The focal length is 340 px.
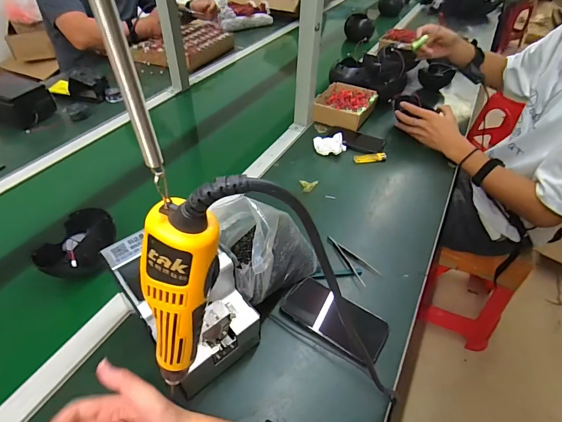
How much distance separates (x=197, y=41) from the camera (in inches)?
49.83

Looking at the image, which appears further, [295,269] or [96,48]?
[96,48]

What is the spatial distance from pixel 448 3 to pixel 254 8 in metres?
1.135

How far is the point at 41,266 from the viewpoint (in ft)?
1.720

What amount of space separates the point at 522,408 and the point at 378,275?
908mm

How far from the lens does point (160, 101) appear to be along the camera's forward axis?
109.2 cm

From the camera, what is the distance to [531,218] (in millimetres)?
777

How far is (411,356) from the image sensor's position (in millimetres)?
1215

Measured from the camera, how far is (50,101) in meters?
0.931

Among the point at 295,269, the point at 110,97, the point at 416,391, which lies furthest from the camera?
the point at 416,391

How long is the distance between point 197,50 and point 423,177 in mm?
889

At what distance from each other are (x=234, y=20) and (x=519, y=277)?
1480 millimetres

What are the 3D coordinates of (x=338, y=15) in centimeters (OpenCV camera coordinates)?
(35.5, -121.0, 212.4)

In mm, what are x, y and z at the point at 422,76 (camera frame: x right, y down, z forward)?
(480, -457, 1162)

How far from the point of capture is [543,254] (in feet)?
5.069

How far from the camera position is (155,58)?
1221mm

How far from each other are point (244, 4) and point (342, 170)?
3.962ft

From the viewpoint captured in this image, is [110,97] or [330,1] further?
[330,1]

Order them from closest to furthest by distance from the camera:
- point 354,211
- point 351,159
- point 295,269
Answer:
point 295,269 → point 354,211 → point 351,159

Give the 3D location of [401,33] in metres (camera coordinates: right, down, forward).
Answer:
(0.489, -0.722, 1.396)

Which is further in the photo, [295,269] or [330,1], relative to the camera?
[330,1]

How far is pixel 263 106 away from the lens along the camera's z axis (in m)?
1.195

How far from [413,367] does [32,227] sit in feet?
4.031
